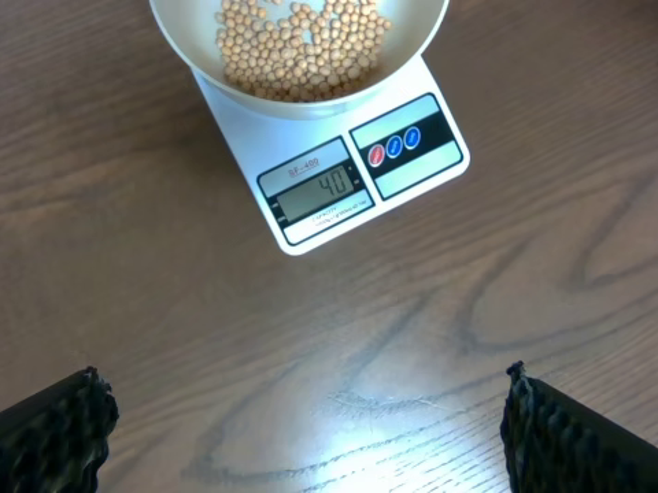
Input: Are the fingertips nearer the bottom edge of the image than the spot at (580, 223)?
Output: Yes.
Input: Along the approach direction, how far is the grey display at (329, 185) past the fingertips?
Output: Something like 22.9 cm.
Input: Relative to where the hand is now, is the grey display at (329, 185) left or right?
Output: Hmm, right.
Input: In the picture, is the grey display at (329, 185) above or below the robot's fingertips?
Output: The grey display at (329, 185) appears above the robot's fingertips in the picture.
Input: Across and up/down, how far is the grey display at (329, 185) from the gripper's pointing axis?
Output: It's 1.1 cm to the right and 2.7 cm down in the gripper's frame.
